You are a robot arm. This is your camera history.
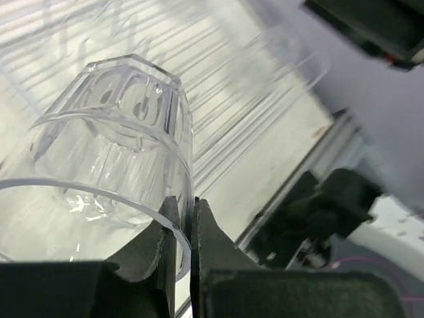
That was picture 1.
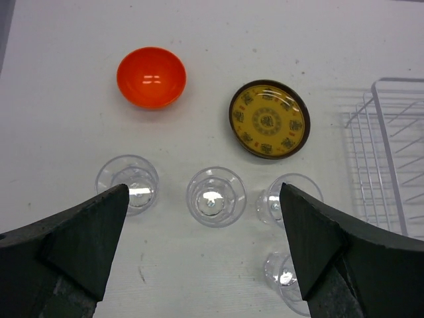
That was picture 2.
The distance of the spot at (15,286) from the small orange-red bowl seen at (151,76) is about 0.43 m.
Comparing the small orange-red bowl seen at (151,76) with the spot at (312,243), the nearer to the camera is the spot at (312,243).
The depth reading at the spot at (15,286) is 0.07 m.
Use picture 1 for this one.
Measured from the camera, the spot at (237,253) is 0.08 m away.
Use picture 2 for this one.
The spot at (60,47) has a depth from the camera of 0.48 m.
